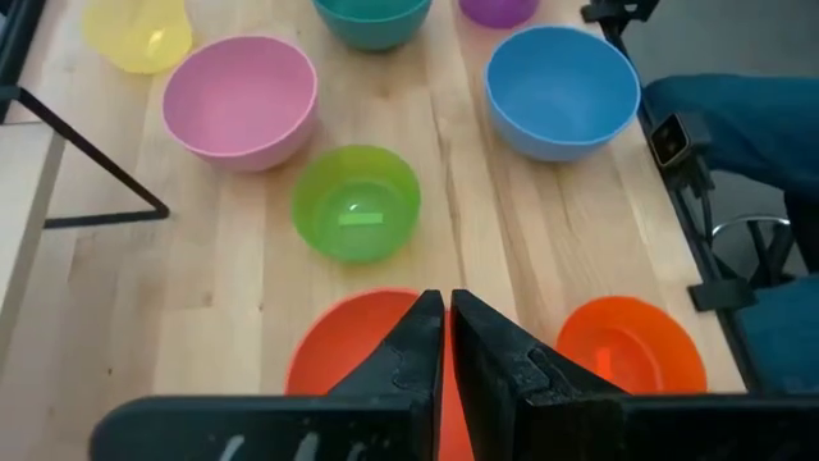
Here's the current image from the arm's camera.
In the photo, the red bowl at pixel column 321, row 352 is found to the left of the gripper.
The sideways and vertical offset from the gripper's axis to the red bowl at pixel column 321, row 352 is 8cm left and 15cm down.
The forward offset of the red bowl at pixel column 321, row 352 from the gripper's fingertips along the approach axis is 18cm.
